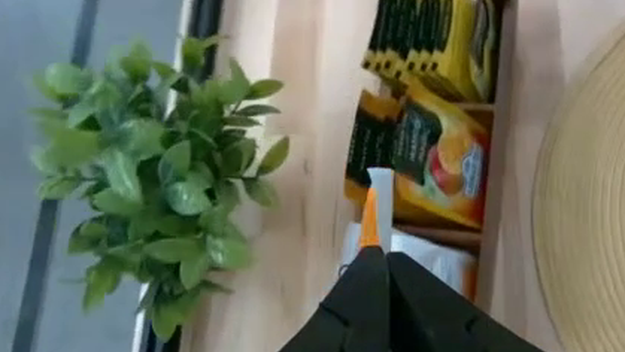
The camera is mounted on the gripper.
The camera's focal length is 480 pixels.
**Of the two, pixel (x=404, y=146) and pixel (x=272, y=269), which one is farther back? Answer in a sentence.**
Pixel (x=272, y=269) is deeper.

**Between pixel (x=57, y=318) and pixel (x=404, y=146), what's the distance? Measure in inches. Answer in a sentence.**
It's about 62.7 inches.

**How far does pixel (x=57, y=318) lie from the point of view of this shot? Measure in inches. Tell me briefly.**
Approximately 60.3 inches.

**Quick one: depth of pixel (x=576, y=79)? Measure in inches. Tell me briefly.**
About 12.1 inches.

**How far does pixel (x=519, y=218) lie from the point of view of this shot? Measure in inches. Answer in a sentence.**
Pixel (x=519, y=218) sits about 11.7 inches away.

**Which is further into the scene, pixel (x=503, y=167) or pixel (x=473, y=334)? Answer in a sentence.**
Pixel (x=503, y=167) is more distant.

